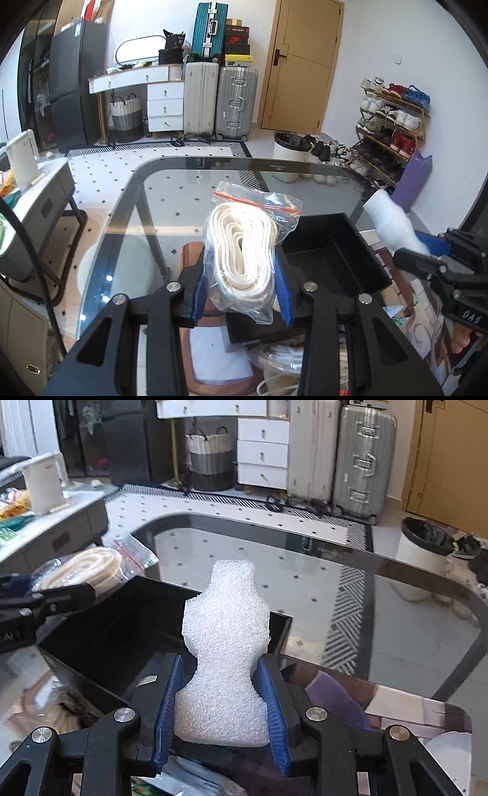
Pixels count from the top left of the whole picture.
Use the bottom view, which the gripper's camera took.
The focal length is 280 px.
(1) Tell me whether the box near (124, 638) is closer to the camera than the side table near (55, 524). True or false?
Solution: True.
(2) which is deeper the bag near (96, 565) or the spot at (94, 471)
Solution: The spot at (94, 471).
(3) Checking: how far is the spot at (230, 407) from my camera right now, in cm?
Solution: 147.9 cm.
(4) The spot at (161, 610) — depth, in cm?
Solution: 27.5 cm.
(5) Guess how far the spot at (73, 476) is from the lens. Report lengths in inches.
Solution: 94.0 in.
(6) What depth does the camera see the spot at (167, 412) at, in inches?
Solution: 63.9 in.
